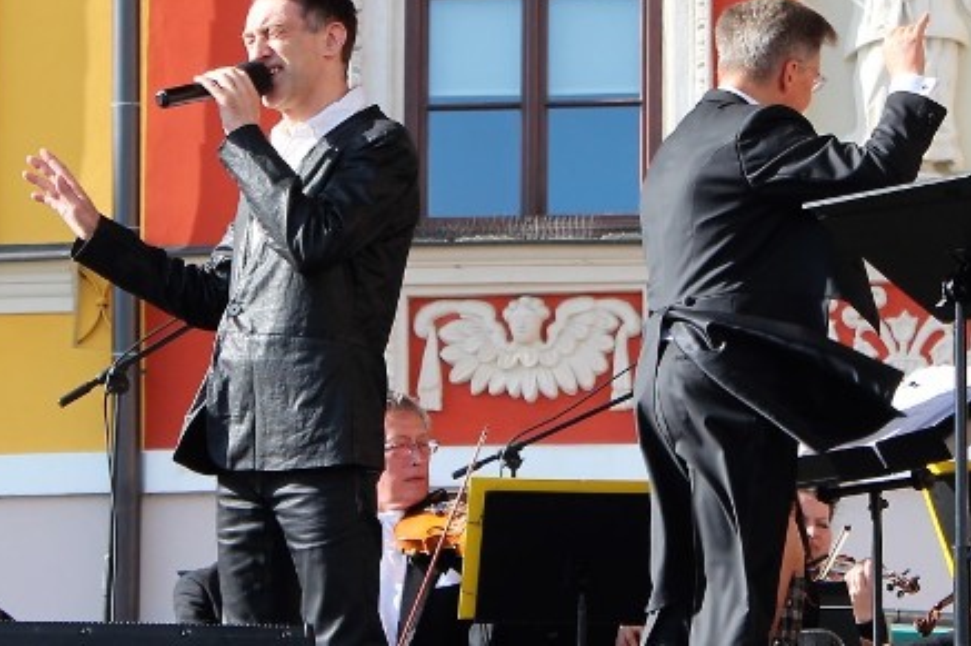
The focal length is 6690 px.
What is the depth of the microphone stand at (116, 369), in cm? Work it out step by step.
Endpoints: (63, 407), (183, 322)
Real span ≈ 41.6 cm
Span in the image = √((183 − 63)² + (407 − 322)²) = 147 px
Distance from the camera = focal length × real span / span in the image = 6690 × 41.6 / 147 = 1893.2 cm
